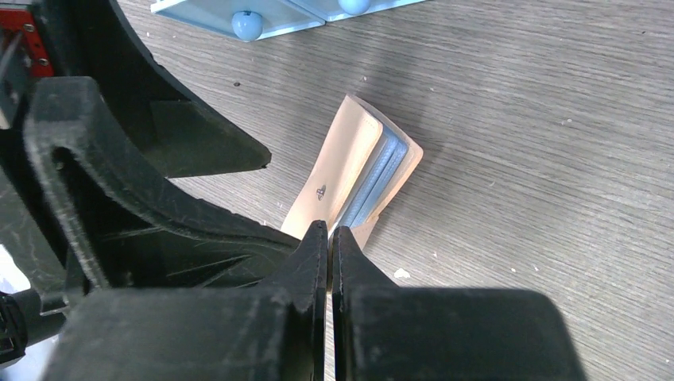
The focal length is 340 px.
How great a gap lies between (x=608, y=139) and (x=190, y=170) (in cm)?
22.0

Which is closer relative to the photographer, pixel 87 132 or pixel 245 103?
pixel 87 132

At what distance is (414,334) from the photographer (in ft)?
0.104

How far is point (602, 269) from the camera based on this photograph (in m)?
0.178

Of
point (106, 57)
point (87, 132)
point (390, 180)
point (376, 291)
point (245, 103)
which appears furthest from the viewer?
point (245, 103)

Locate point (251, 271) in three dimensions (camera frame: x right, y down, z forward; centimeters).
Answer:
(-3.7, 3.4, 14.6)

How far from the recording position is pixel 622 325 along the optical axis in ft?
0.582

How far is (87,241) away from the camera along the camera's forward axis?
0.081 metres

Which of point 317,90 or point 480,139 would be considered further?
point 317,90

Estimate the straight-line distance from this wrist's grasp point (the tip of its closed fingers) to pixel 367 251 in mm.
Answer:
97

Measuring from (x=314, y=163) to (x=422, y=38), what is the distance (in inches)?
4.27

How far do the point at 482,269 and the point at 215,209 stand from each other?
0.161m

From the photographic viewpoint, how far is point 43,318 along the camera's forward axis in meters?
0.389

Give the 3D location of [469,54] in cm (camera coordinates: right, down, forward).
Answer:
(7.4, -7.8, 19.4)

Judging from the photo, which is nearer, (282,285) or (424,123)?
(282,285)

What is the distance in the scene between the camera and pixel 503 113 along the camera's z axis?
0.623 ft

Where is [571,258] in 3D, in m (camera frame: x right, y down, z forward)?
(0.126, 0.036, 0.184)

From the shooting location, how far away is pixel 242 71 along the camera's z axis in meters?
0.269

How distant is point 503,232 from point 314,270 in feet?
0.485

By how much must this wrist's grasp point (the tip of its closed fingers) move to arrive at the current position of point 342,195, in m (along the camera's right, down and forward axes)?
(0.005, -0.015, 0.021)

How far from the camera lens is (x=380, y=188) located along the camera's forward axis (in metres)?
0.176

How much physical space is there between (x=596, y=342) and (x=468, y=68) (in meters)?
0.166

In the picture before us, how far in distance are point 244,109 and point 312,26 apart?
85mm

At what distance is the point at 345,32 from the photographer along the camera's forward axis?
22.6 centimetres

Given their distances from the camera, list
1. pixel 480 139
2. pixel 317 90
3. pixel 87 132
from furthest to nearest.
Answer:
pixel 317 90 → pixel 480 139 → pixel 87 132

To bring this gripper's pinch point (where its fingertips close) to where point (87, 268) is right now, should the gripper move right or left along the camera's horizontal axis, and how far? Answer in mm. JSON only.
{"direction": "left", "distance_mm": 61}

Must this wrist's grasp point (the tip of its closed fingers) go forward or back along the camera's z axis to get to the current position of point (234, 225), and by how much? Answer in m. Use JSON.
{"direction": "back", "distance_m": 0.028}
